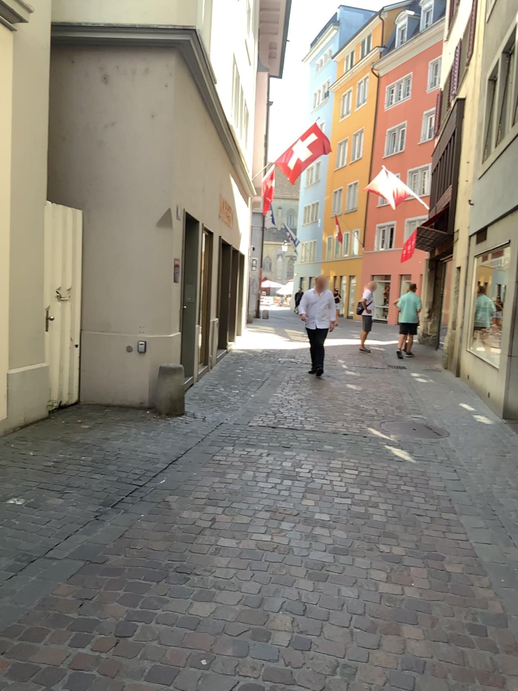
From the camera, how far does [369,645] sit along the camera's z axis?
2.35m

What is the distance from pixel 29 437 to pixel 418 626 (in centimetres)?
361

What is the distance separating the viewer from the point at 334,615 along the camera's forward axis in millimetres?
2537

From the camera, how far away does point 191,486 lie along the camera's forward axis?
4.12 meters

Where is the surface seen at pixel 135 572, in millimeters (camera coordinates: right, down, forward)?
(-611, 1115, 2818)

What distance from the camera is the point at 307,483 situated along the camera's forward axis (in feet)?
14.1

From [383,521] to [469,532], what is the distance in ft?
1.75

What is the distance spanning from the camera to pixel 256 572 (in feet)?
9.41

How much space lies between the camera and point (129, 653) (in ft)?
7.24

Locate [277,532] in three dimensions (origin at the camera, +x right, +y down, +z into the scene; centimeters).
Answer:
(10, 110, 338)

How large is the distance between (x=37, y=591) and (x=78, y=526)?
2.35 feet

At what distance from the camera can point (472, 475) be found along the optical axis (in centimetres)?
480

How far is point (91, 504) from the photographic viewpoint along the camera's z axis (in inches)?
145

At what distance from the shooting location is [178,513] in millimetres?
3605

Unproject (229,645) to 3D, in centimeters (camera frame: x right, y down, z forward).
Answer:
(-12, 119, 228)
